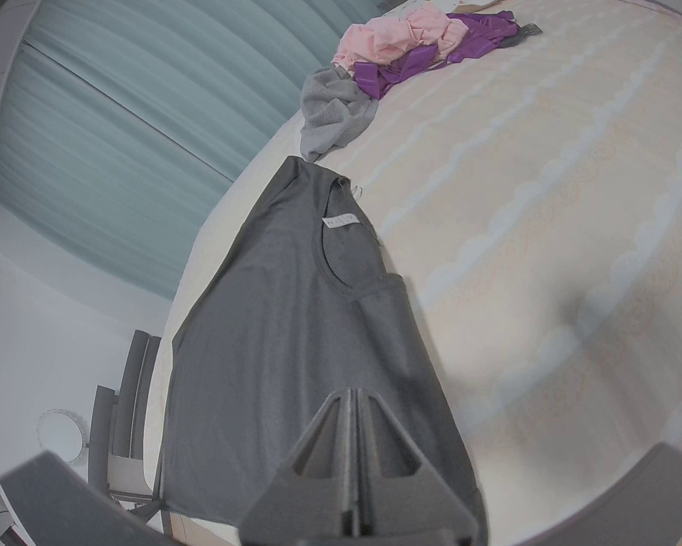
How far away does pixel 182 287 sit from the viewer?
86.7cm

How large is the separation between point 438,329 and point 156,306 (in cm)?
285.8

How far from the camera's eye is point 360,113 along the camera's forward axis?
0.313 m

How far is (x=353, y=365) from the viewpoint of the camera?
148 millimetres

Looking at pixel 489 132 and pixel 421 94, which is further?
pixel 421 94

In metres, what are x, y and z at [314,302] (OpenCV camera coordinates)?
(-0.025, 0.027, 0.205)

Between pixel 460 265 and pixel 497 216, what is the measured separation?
4.3cm

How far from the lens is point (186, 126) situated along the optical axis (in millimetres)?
1120

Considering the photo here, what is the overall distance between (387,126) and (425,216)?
19.3cm

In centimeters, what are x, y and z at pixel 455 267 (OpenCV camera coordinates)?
(7.5, -0.4, 13.4)

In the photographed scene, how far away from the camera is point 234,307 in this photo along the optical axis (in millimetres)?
328

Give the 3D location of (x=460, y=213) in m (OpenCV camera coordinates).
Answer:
(0.087, -0.044, 0.146)

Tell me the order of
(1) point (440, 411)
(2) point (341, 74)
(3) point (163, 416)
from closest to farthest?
(1) point (440, 411)
(2) point (341, 74)
(3) point (163, 416)

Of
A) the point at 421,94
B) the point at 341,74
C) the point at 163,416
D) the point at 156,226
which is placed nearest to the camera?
the point at 421,94

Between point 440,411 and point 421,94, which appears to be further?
point 421,94

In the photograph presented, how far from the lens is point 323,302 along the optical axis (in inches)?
7.72

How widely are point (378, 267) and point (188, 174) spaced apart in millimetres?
1788

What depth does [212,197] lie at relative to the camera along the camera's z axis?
4.985 ft

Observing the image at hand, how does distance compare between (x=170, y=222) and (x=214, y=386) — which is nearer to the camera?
(x=214, y=386)

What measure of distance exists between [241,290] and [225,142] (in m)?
1.434

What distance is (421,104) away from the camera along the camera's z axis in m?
0.246

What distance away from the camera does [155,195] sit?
4.547 ft

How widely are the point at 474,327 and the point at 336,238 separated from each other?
152mm
